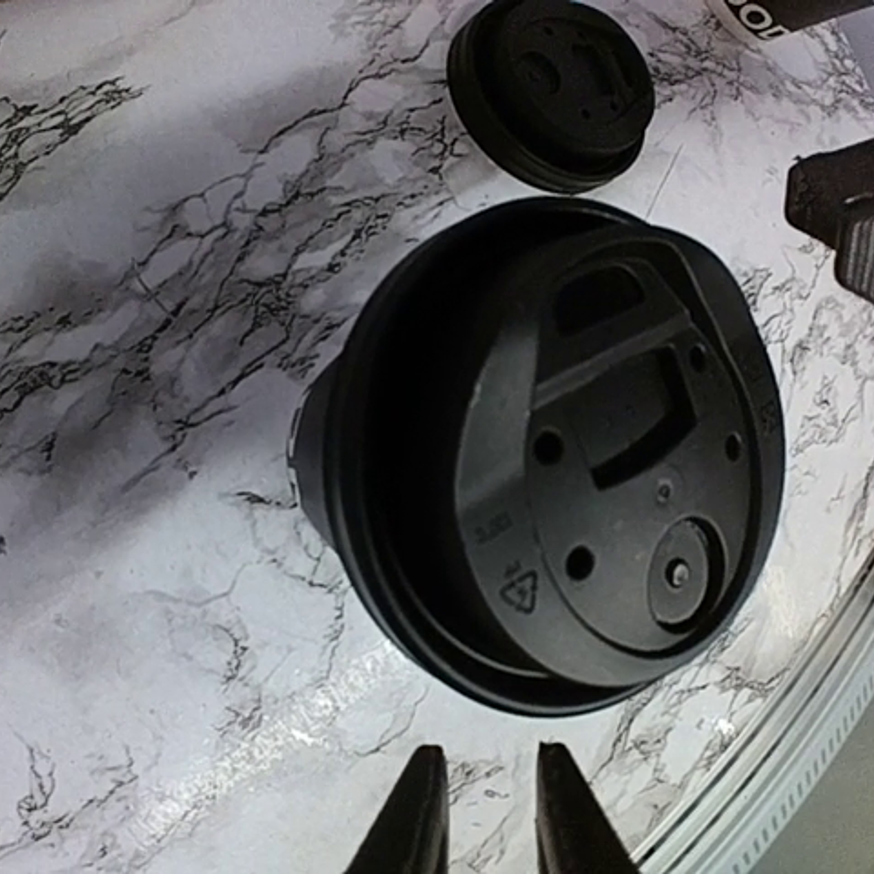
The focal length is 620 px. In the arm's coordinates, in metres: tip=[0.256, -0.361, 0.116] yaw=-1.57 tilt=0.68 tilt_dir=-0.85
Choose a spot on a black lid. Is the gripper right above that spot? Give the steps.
Black lid: pixel (550, 82)
Spot straight below the gripper: (317, 618)
Error right in the picture ≈ 0.079 m
Error up in the picture ≈ 0.190 m
Picture right, in the arm's axes = (cos(yaw), sin(yaw)) = (cos(-1.57), sin(-1.57)) = (0.001, -1.000)
Picture up, in the arm's axes = (-sin(yaw), cos(yaw)) = (1.000, 0.001)
Move = error right × picture right + error up × picture up = 0.079 × (0.001, -1.000) + 0.190 × (1.000, 0.001) = (0.190, -0.079) m
New position = tip + move = (0.256, -0.361) + (0.190, -0.079) = (0.446, -0.440) m
Length of the move = √(0.190² + (-0.079)²) = 0.206 m
Lined up (within 0.02 m)? 0.206 ≥ 0.02, so no
